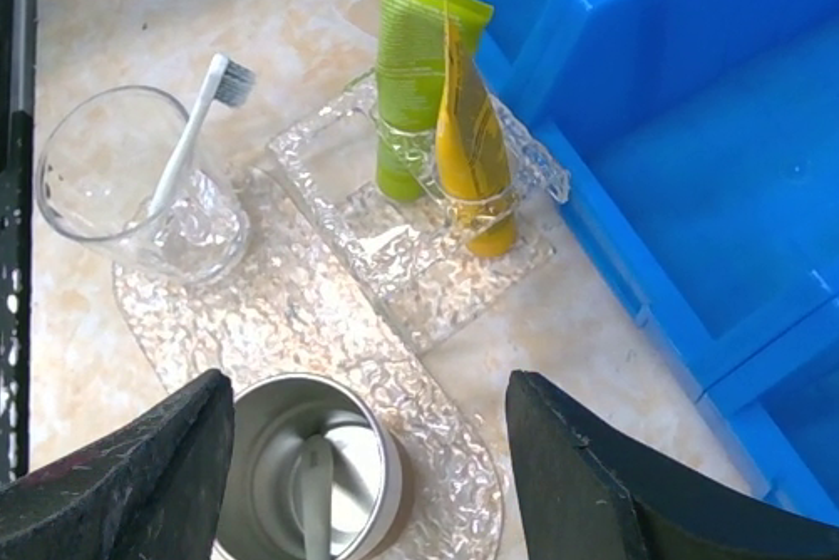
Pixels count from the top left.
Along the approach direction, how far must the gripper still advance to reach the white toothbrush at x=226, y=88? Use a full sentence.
The along-axis distance from the fingertips to the white toothbrush at x=226, y=88 works out to 149 millimetres.
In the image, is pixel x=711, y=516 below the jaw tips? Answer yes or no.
Yes.
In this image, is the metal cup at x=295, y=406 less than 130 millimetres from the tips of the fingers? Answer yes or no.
no
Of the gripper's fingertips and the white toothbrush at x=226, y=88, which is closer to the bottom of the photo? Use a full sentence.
The gripper's fingertips are closer to the bottom edge than the white toothbrush at x=226, y=88.
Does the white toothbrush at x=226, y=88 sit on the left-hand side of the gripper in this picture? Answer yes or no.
yes
